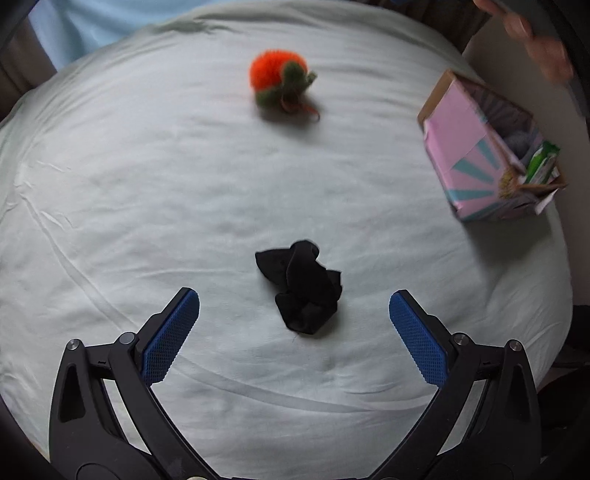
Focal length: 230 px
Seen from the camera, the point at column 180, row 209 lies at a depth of 19.7 centimeters.
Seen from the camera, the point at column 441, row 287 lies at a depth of 19.8 centimeters.
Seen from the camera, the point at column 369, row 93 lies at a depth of 28.1 centimeters.
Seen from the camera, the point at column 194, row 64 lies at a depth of 27.5 centimeters.
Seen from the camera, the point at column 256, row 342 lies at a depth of 16.6 centimeters.
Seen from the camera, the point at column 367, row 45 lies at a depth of 34.0 centimeters.
